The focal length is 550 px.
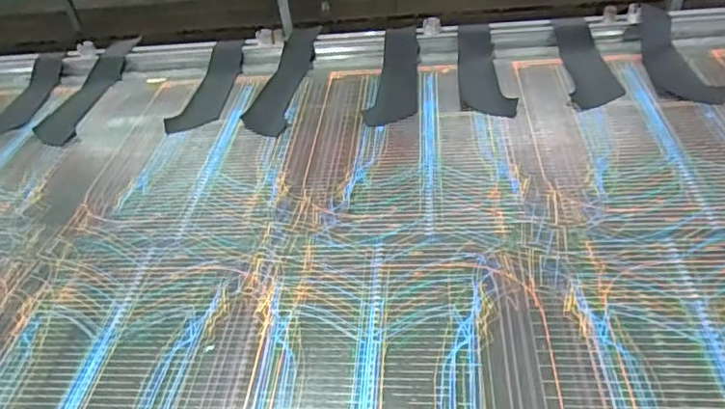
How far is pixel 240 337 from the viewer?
0.678m

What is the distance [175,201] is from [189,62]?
44.1cm

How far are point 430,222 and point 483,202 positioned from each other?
0.087 meters

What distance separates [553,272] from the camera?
0.707 metres

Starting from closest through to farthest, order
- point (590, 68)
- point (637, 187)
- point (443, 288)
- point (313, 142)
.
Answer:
point (443, 288) → point (637, 187) → point (313, 142) → point (590, 68)

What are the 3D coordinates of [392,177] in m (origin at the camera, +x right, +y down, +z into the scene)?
(0.048, -0.043, 0.875)

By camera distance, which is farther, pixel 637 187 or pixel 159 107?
pixel 159 107

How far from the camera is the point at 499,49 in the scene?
1.125 m

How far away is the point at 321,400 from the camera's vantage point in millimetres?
607

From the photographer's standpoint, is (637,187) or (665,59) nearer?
(637,187)

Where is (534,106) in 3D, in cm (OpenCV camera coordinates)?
(30.4, -17.3, 97.5)

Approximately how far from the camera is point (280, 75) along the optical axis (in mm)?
1143

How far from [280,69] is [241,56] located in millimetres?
92

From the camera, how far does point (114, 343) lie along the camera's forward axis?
0.685 metres

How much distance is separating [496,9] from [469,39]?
1.563 m

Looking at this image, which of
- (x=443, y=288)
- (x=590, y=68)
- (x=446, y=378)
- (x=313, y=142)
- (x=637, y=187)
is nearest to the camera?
(x=446, y=378)

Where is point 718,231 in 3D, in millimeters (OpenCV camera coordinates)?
(468, 36, 727)

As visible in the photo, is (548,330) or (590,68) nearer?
(548,330)

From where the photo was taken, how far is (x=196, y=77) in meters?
1.152

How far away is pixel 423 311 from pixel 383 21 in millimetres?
1930

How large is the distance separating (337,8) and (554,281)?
2.242 metres

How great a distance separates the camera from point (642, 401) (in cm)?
57.3

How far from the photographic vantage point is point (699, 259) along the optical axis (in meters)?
0.696
